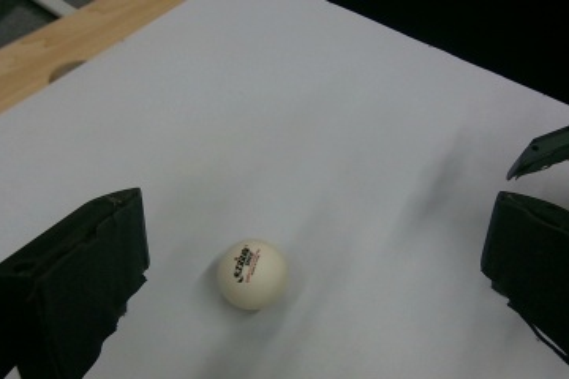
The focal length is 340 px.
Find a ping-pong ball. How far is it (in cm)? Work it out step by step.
Location: (253, 264)
Opposite edges: (252, 240), (252, 310)
Span in pixels = 310 - 240 = 70 px
Real span ≈ 3.8 cm
Distance from the camera = focal length × real span / span in pixels = 340 × 3.8 / 70 = 18.5 cm
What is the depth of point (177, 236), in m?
0.23
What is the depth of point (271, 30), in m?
0.36
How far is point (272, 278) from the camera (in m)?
0.18
